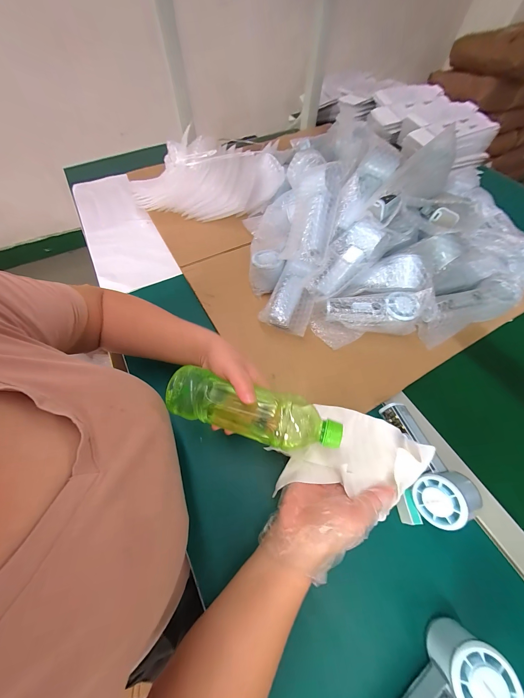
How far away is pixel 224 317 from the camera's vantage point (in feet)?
1.58

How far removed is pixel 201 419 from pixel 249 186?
0.54 metres

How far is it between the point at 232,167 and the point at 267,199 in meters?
0.10

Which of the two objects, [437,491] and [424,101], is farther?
[424,101]

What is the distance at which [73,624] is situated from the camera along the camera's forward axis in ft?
0.51

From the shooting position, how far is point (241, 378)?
0.974 feet

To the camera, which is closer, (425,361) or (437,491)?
(437,491)

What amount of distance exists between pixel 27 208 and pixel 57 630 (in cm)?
172.6

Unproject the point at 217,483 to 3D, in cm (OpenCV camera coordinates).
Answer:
(-6.7, 20.2, 37.7)

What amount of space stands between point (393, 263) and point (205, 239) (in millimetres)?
398

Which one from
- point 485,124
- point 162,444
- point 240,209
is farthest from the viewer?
point 485,124

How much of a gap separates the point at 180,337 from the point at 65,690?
29.8cm

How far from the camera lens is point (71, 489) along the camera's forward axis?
192 millimetres

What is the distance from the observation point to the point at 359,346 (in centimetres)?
44.7

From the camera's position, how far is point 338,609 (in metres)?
0.34

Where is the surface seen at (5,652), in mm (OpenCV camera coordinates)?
(-136, 161, 133)

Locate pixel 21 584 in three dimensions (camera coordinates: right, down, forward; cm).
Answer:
(-14.2, 14.0, 14.9)

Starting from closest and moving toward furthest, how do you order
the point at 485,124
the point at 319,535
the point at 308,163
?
the point at 319,535 → the point at 308,163 → the point at 485,124

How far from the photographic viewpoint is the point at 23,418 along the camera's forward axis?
0.18 metres

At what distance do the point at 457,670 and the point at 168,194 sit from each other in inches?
31.99

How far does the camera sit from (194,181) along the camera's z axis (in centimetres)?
55.7

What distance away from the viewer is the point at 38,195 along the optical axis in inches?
46.92

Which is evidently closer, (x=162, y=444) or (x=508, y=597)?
(x=162, y=444)
